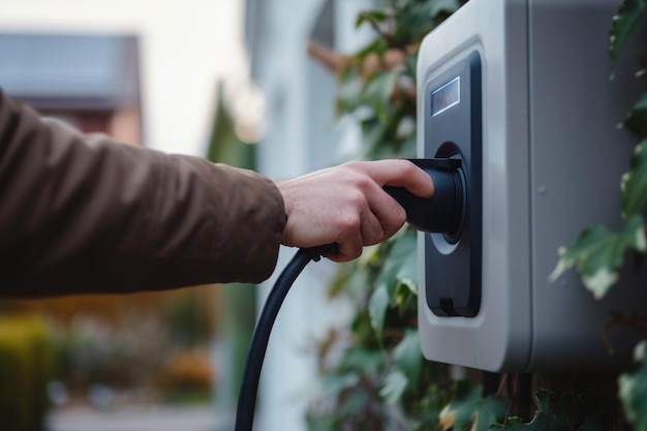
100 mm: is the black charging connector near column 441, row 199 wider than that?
no
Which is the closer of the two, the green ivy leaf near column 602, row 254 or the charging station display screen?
That would be the green ivy leaf.
